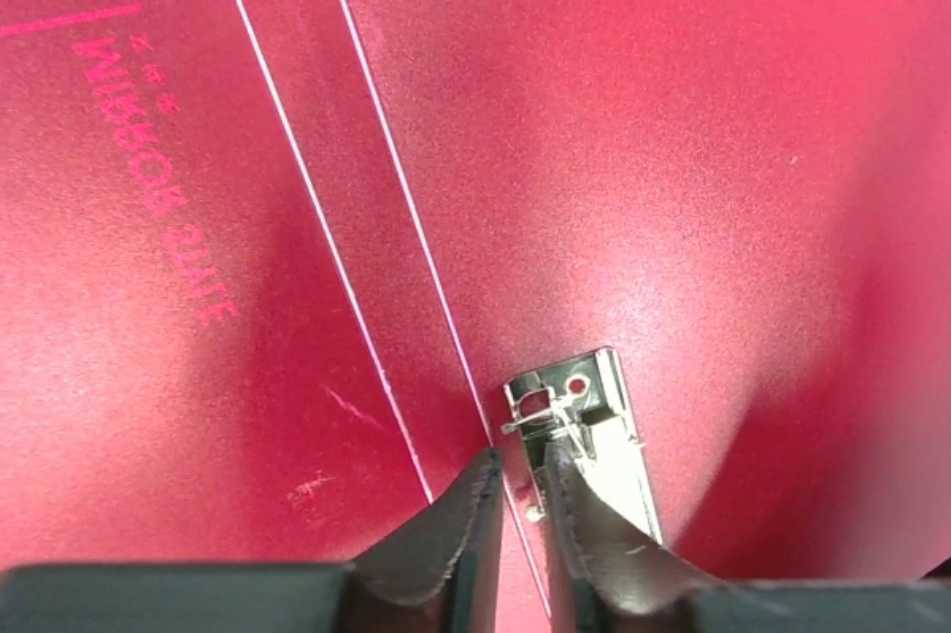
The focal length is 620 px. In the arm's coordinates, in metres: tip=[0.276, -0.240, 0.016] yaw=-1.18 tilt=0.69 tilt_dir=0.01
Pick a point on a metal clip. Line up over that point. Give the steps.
Metal clip: at (588, 429)
Where the gripper would land: (520, 461)
Gap right in the picture ~ 0.015 m
Gap up in the picture ~ 0.009 m
Picture right, in the arm's axes = (cos(yaw), sin(yaw)) = (cos(-1.18), sin(-1.18)) = (0.381, -0.925)
Picture up, in the arm's axes = (-sin(yaw), cos(yaw)) = (0.925, 0.381)
Move = gap right * picture right + gap up * picture up = 0.015 * (0.381, -0.925) + 0.009 * (0.925, 0.381) = (0.014, -0.010) m
Target = tip + move = (0.276, -0.240) + (0.014, -0.010) = (0.290, -0.250) m
Length of the move = sqrt(0.014**2 + (-0.010)**2) = 0.017 m
Already lined up (within 0.02 m)? 0.017 < 0.02, so yes
